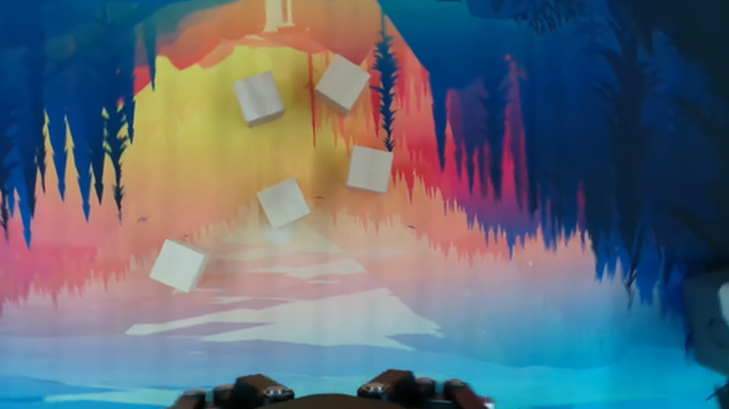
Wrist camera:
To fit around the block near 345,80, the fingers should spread 0.030 meters.
